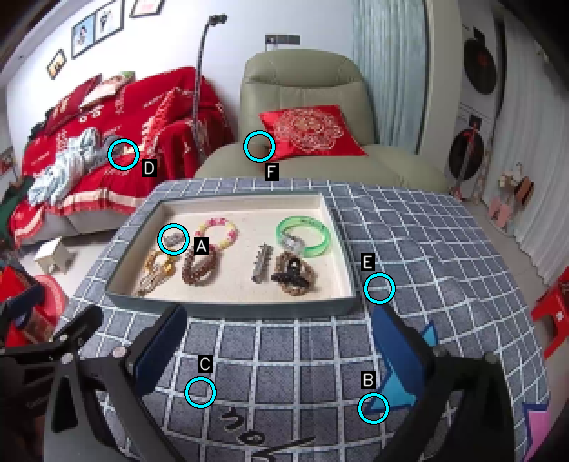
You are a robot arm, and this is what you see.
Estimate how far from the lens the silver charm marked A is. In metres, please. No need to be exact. approximately 0.31 m
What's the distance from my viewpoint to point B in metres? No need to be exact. approximately 0.14 m
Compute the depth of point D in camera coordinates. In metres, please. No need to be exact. approximately 1.09 m
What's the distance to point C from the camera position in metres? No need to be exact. approximately 0.16 m
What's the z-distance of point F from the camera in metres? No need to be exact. approximately 0.95 m
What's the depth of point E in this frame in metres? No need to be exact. approximately 0.24 m
